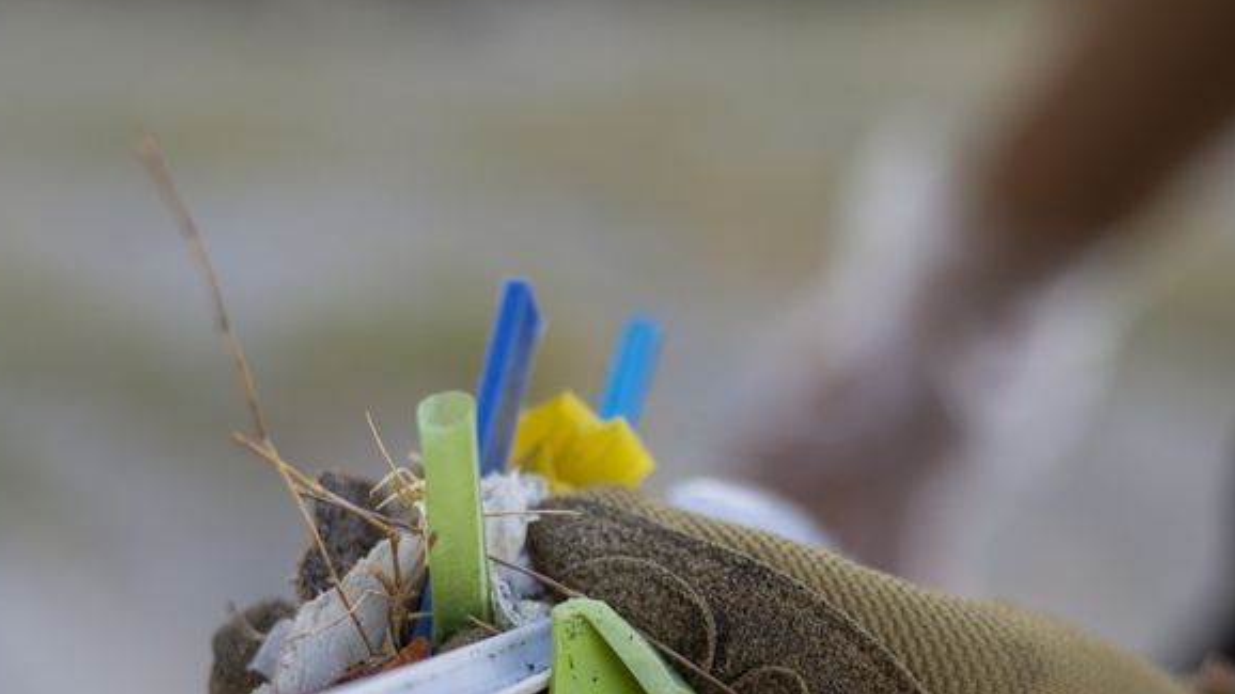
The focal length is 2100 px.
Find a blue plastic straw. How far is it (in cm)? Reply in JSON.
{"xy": [507, 372], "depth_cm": 36.0}
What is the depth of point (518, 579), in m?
0.331
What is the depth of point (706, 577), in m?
0.322
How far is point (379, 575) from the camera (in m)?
0.325
